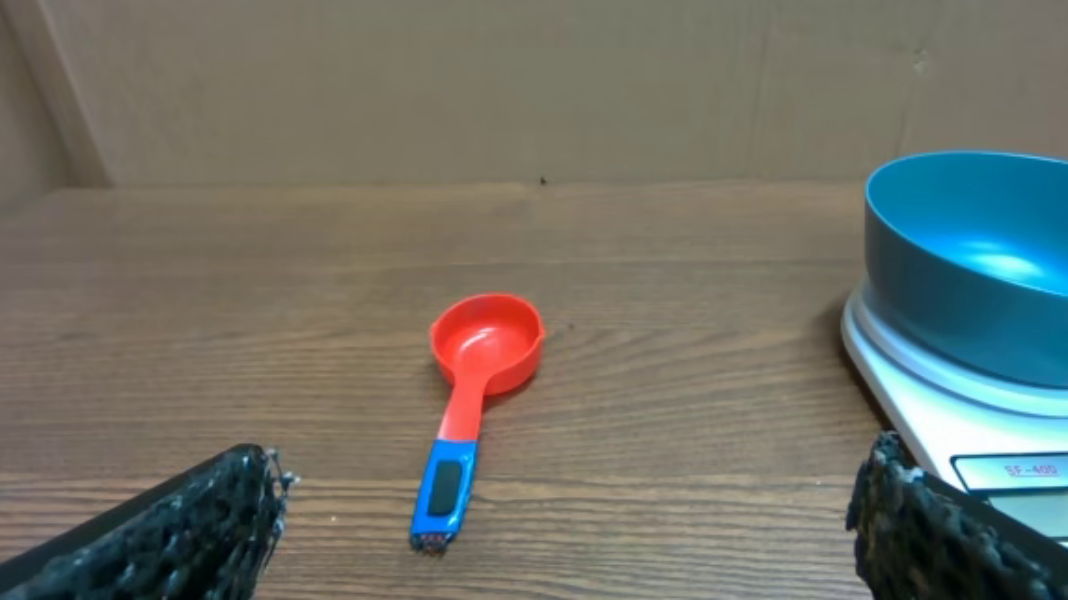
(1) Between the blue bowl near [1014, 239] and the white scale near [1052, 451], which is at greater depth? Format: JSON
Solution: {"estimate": "blue bowl"}
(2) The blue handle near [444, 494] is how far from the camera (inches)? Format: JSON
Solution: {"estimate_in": 10.8}
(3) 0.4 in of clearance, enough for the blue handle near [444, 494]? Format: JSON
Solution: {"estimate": false}
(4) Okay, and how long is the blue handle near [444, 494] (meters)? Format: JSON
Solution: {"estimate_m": 0.048}
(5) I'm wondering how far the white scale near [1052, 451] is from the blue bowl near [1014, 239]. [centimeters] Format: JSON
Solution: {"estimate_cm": 15.3}
